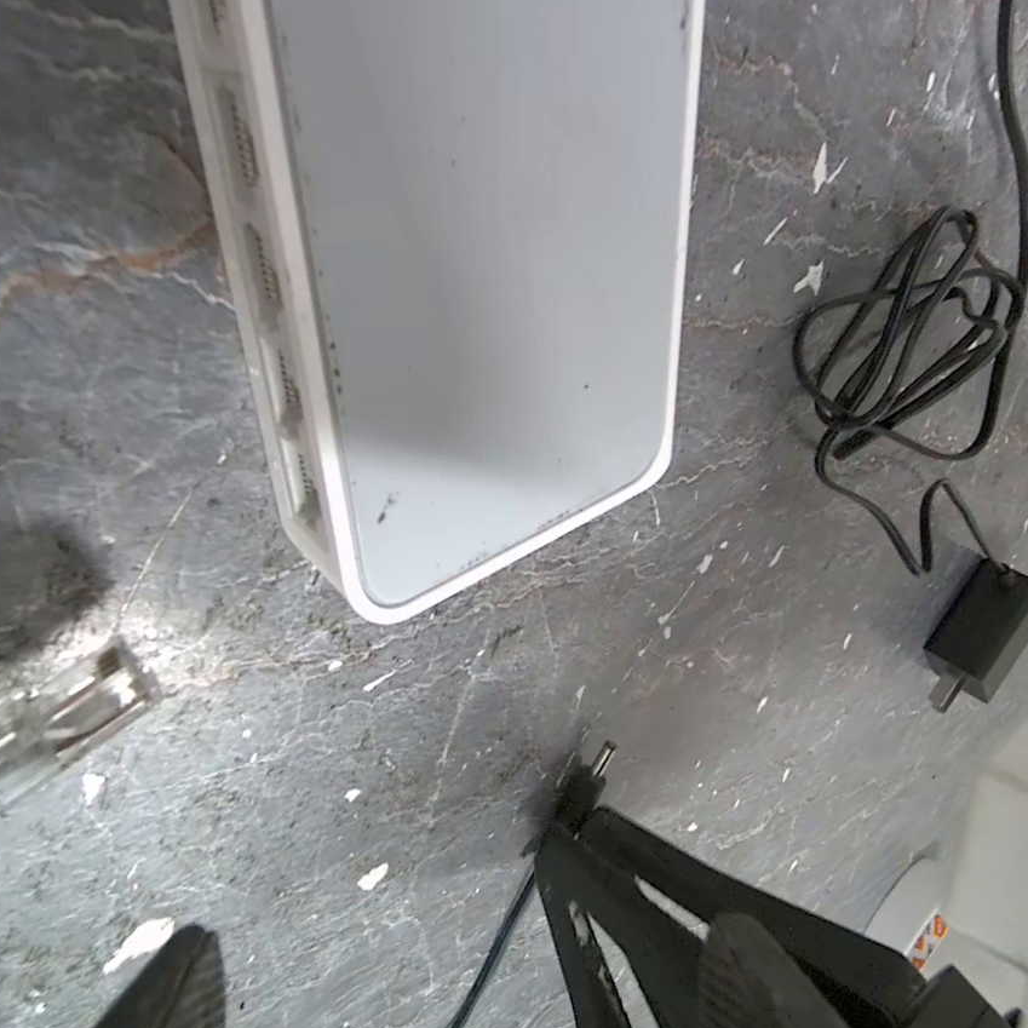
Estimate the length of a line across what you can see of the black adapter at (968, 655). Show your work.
Real size ~ 6.5 cm
Edges: (935, 706), (1021, 574)
Size in pixels = sqrt((1021 - 935)**2 + (706 - 574)**2) = 158 px
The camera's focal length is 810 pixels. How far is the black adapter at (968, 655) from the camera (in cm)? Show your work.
Depth = focal length * real size / size in pixels = 810 * 6.5 / 158 = 33.3 cm
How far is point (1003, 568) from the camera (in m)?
0.346
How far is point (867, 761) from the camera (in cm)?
38.2
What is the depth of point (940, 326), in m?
0.251
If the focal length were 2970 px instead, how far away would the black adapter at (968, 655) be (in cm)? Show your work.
Depth = focal length * real size / size in pixels = 2970 * 6.5 / 158 = 122.2 cm
